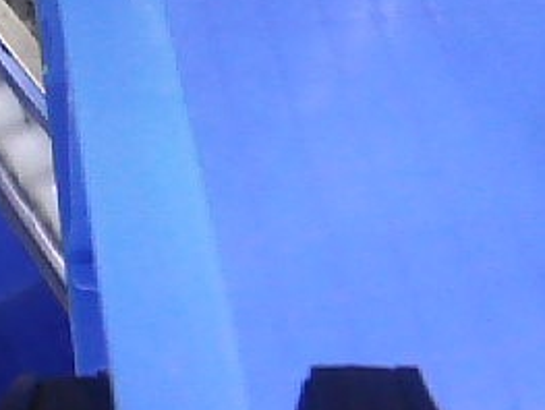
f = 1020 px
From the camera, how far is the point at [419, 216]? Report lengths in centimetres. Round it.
Approximately 32 cm.
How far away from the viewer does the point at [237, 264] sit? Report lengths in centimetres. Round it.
The point at [237, 264] sits about 31 cm away.
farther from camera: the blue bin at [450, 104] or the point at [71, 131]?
Probably the blue bin at [450, 104].
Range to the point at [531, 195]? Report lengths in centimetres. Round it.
Close to 33 cm.
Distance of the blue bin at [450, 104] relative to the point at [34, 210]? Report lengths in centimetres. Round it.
Around 21 cm, point to point.
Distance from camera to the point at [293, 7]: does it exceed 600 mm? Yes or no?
No.
